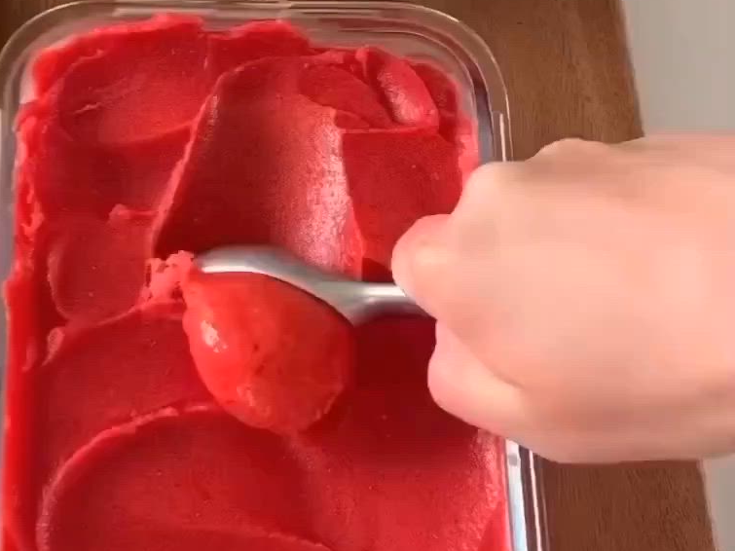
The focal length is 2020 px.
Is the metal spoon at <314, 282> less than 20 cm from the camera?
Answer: Nope
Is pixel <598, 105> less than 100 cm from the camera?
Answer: Yep
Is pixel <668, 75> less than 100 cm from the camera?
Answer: Yep
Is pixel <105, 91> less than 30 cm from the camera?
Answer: Nope
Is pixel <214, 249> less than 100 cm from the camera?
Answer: Yep
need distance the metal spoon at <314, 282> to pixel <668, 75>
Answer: Around 177 mm, point to point.
